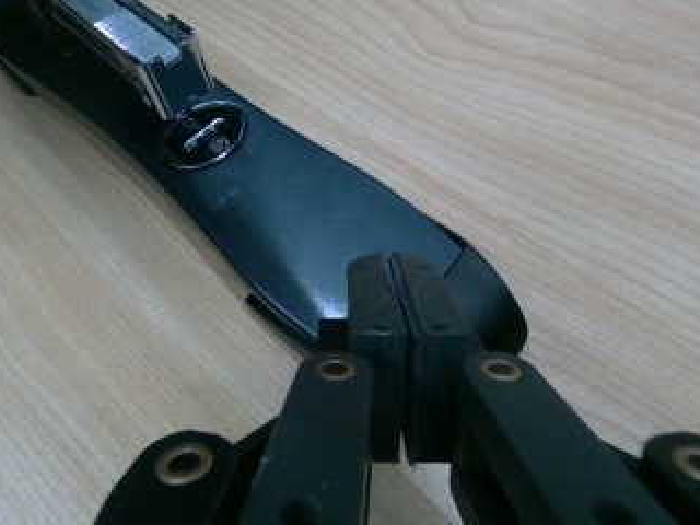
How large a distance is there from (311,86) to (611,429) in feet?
0.469

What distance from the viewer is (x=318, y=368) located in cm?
6.8

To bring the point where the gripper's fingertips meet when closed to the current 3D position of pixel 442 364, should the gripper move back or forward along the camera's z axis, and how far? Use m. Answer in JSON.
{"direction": "back", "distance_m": 0.043}

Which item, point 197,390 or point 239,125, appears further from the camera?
point 239,125

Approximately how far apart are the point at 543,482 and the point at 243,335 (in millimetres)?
95

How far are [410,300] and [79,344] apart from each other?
101mm

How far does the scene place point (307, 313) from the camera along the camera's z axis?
0.383 feet

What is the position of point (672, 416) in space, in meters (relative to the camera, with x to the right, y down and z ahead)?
(0.077, 0.037, 0.113)

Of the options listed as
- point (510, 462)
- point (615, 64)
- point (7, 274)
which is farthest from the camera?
point (615, 64)

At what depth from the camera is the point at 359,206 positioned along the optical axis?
0.426 feet

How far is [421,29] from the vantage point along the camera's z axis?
185mm

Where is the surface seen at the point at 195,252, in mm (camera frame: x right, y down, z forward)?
(-46, -3, 142)

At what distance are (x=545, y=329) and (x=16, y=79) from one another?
0.667ft

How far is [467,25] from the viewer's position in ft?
0.607

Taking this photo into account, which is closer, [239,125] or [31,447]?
[31,447]

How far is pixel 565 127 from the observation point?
157 millimetres

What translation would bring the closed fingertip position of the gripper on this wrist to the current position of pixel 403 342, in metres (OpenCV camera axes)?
(0.000, 0.003, -0.042)

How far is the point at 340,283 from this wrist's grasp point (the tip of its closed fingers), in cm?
1.3

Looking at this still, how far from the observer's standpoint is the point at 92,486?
0.370 feet

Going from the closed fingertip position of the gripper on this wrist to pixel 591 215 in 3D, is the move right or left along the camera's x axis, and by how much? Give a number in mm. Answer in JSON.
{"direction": "right", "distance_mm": 64}

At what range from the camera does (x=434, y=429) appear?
72 millimetres

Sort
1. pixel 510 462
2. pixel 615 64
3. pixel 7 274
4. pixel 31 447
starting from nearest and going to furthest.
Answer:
pixel 510 462 < pixel 31 447 < pixel 7 274 < pixel 615 64

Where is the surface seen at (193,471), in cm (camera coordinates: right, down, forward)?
(-1.9, 2.5, 5.6)

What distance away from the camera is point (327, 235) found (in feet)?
0.415

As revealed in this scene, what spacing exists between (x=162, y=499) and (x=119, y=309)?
0.096 m

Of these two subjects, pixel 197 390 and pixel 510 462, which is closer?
pixel 510 462

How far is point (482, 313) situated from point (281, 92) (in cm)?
11.4
